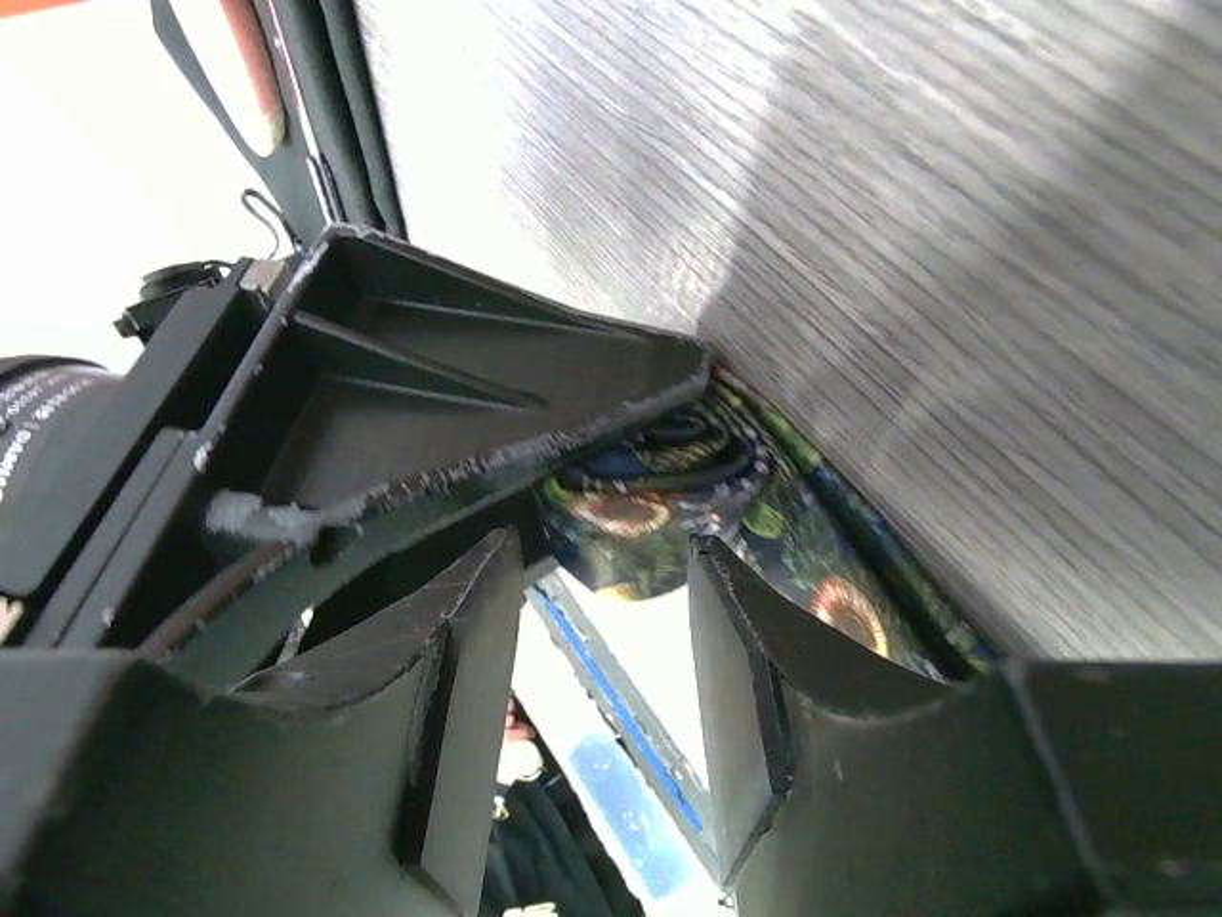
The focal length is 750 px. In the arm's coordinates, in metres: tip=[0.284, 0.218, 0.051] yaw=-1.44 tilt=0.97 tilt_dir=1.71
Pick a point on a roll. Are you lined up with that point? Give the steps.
Roll: at (640, 501)
Spot straight below the gripper: (756, 459)
Offset right in the picture: about 0.000 m
Offset up in the picture: about 0.009 m (measured parallel to the ground, though from here the point appears below the landing spot)
Picture right, in the arm's axes = (cos(yaw), sin(yaw)) = (cos(-1.44), sin(-1.44)) = (0.130, -0.991)
Picture up, in the arm's axes = (-sin(yaw), cos(yaw)) = (0.991, 0.130)
Move = offset right * picture right + offset up * picture up = 0.000 * (0.130, -0.991) + 0.009 * (0.991, 0.130) = (0.009, 0.001) m
Goal = tip + move = (0.284, 0.218) + (0.009, 0.001) = (0.293, 0.219) m
Length of the move = sqrt(0.009^2 + 0.001^2) = 0.009 m
Lined up (within 0.02 m)? 0.009 < 0.02, so yes
